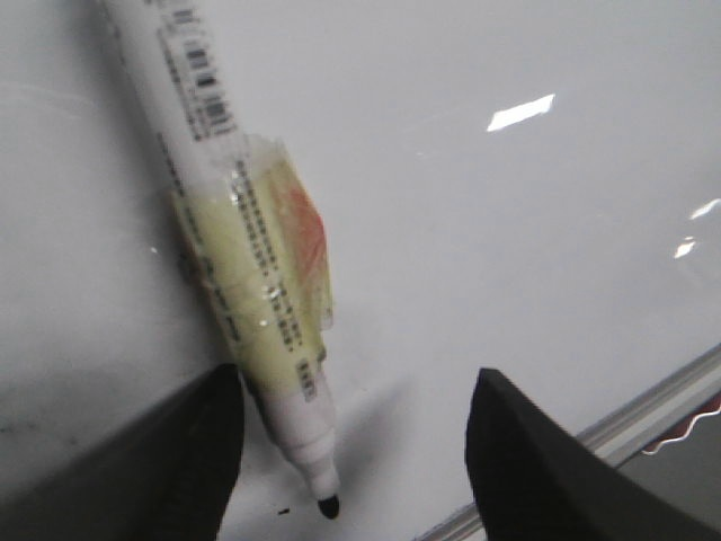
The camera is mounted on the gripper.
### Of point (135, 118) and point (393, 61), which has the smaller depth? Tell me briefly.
Point (135, 118), I think.

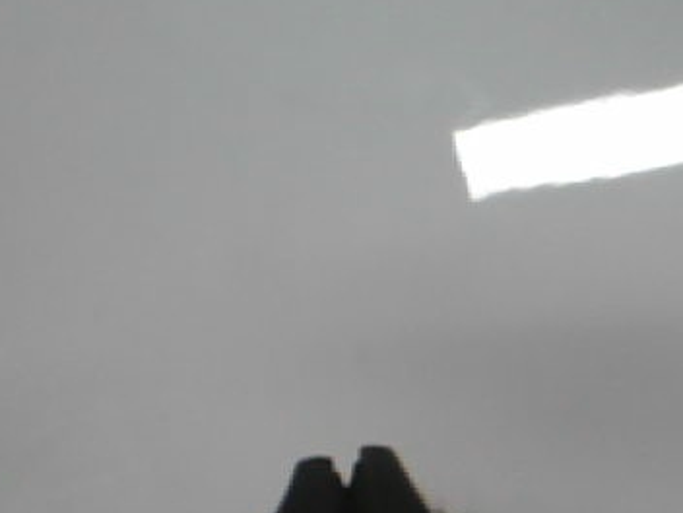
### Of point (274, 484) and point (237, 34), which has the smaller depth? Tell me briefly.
Point (274, 484), I think.

